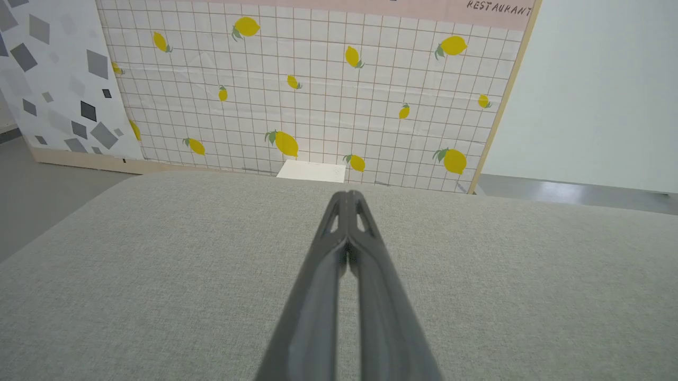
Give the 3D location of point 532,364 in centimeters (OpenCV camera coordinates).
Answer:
(14.9, 14.0, 18.8)

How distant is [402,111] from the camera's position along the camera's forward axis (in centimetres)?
84.5

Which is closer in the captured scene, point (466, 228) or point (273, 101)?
point (466, 228)

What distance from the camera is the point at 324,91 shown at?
835 mm

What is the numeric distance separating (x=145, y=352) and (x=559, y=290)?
37.0cm

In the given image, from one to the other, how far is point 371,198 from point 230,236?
0.644 feet

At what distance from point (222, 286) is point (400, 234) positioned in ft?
0.655

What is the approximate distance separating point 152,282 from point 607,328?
0.415m

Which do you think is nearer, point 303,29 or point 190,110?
point 303,29

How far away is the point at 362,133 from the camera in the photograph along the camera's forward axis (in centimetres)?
89.4

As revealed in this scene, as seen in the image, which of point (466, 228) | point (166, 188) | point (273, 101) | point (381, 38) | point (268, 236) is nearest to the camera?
point (268, 236)

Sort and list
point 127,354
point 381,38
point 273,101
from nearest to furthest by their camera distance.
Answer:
point 127,354 → point 381,38 → point 273,101

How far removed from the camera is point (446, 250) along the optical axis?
0.294m

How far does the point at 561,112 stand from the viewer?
97.8 centimetres

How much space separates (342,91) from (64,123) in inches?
43.44

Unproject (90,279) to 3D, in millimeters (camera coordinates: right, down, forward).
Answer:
(-232, 93, 235)

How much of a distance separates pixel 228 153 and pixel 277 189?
678mm

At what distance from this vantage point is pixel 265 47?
0.784 metres

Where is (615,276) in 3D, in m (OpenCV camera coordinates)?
(0.311, 0.107, 0.271)

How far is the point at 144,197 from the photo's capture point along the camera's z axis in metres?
0.366

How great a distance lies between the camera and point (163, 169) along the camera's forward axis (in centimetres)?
104.3

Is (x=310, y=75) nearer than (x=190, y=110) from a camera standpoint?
Yes

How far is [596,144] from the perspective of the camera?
1.024 metres
